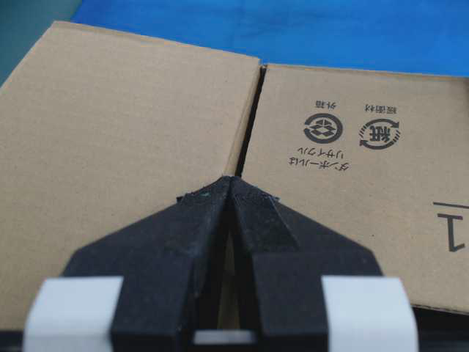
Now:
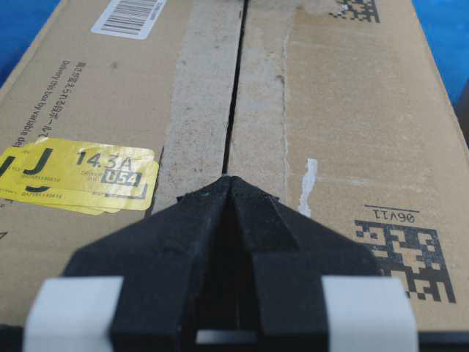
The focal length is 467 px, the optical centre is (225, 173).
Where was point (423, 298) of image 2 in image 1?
out of view
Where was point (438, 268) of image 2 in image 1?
out of view
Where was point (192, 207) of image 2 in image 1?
on the gripper
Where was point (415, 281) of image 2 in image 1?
out of view
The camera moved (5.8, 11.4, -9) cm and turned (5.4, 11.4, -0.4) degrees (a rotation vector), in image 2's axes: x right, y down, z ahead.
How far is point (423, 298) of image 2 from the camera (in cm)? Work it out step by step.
In image 1: out of view, so can't triangulate
Depth ≈ 17.7 cm
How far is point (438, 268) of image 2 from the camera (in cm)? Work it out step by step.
In image 1: out of view, so can't triangulate
Depth ≈ 18.3 cm
